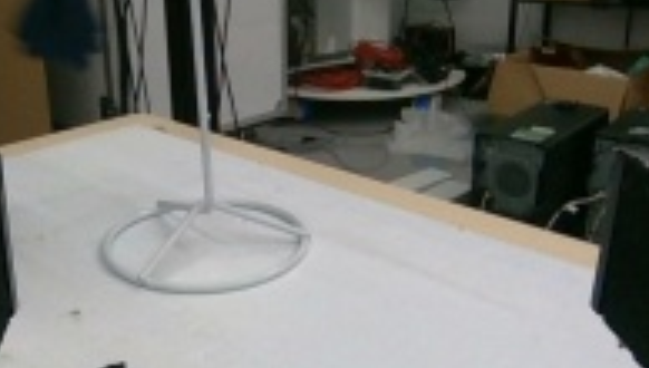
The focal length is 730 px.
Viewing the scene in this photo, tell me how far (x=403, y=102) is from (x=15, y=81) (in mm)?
1616

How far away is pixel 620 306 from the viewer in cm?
10.2

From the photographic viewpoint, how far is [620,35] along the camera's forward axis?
3.015 metres

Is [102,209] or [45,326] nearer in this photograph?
[45,326]

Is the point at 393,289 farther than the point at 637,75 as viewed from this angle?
No

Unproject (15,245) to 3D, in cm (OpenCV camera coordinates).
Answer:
(-21.3, 4.3, 47.8)

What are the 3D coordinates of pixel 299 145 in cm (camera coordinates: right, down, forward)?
(-10.5, -14.9, 279.5)

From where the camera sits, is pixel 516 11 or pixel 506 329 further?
pixel 516 11

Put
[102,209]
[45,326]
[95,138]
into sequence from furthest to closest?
[95,138] > [102,209] > [45,326]

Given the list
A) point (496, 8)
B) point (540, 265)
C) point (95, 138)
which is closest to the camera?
point (540, 265)

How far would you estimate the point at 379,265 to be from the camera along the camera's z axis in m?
0.458

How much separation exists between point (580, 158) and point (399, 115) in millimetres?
1406

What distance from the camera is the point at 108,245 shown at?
469 mm

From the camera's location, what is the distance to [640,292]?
0.319 feet

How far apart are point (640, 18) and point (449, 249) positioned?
2.777m

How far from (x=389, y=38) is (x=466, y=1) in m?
0.397

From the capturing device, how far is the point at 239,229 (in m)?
0.506

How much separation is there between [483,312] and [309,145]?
2402mm

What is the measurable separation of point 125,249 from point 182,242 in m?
0.038

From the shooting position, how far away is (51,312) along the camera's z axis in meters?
0.396

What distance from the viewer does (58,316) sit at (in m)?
0.394

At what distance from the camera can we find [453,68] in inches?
128.87

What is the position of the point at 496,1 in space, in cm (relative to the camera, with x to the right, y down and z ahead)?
(76.7, -83.1, 340.6)
